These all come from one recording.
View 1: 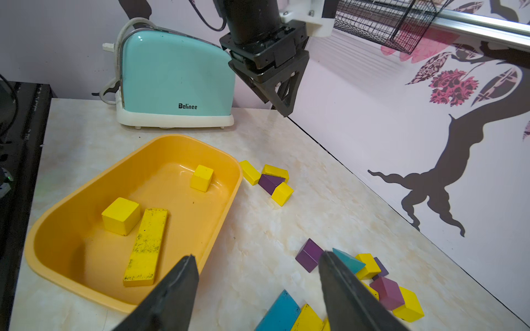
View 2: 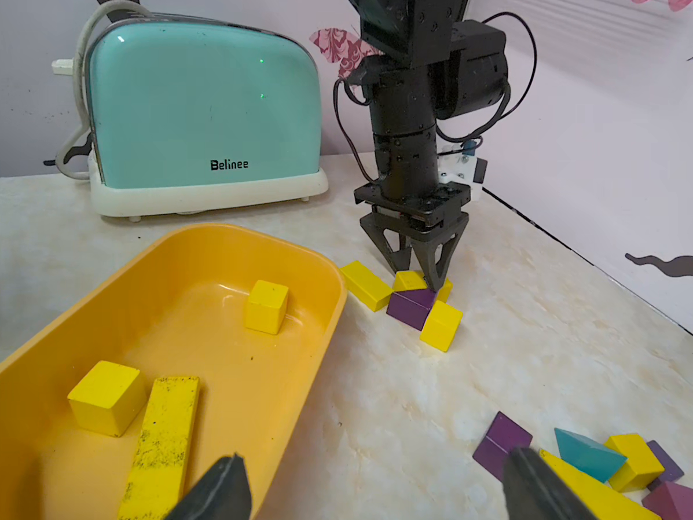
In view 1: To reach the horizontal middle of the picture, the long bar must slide right.
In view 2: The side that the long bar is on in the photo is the right.
